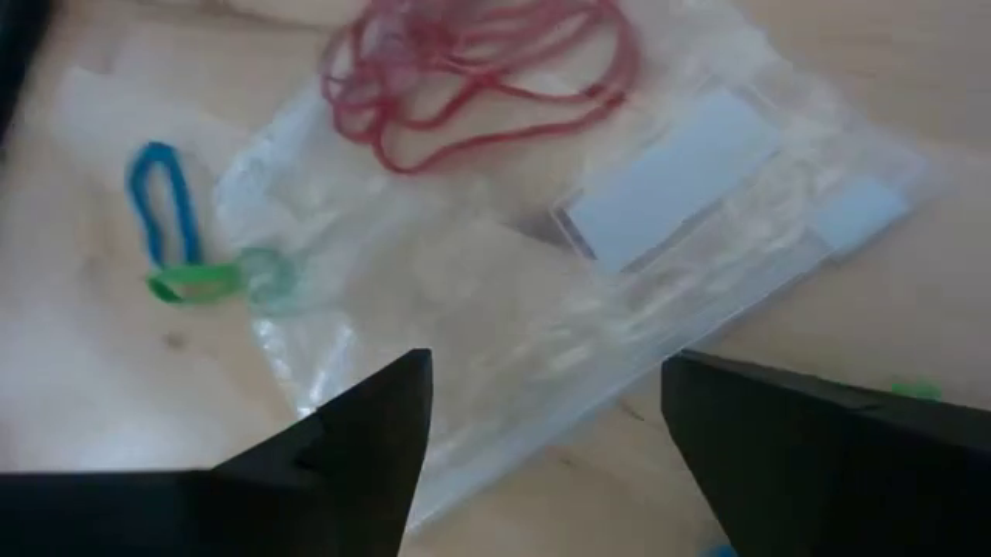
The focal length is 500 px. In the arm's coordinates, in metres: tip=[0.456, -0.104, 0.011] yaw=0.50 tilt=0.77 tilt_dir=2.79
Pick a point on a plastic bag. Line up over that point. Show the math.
Plastic bag: pixel (500, 262)
Spot straight below the gripper: (573, 368)
Gap right in the image ≈ -0.020 m
Gap up in the image ≈ 0.029 m
Image right, in the arm's axes = (cos(yaw), sin(yaw)) = (cos(0.50), sin(0.50)) = (0.878, 0.479)
Image up, in the arm's axes = (-sin(yaw), cos(yaw)) = (-0.479, 0.878)
Move = gap right * image right + gap up * image up = -0.020 * (0.878, 0.479) + 0.029 * (-0.479, 0.878) = (-0.031, 0.016) m
Target = tip + move = (0.456, -0.104) + (-0.031, 0.016) = (0.425, -0.088) m
Length of the move = sqrt((-0.031)^2 + 0.016^2) = 0.035 m
Lined up to begin with (within 0.02 m)? 0.035 >= 0.02, so no
